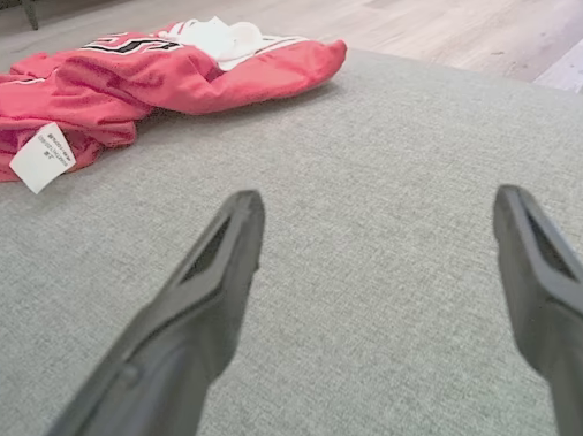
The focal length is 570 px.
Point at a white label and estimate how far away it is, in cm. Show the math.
Location: (44, 159)
Opposite edges: (22, 179), (65, 140)
Apparent span = √((65 - 22)² + (179 - 140)²) = 58 px
Actual span ≈ 3.0 cm
Distance = focal length × actual span / apparent span = 570 × 3.0 / 58 = 29.5 cm
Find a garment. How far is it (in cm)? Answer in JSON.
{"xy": [203, 67], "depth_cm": 38.5}
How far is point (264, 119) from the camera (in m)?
0.378
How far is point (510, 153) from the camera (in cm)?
32.5
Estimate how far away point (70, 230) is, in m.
0.290
